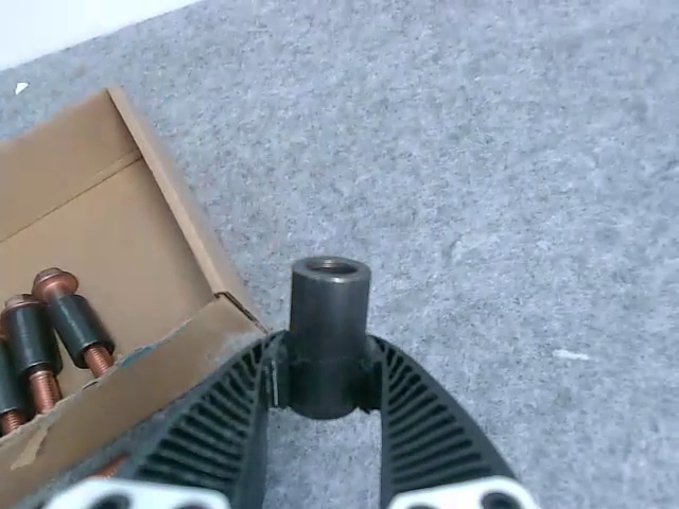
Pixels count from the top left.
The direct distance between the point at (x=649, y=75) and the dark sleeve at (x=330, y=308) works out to nine inches.
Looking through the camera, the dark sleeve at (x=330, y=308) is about four inches away.
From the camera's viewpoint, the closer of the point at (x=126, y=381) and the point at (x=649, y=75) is the point at (x=126, y=381).
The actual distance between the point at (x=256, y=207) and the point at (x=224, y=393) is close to seven inches.
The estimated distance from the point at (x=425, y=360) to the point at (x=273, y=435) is three inches.
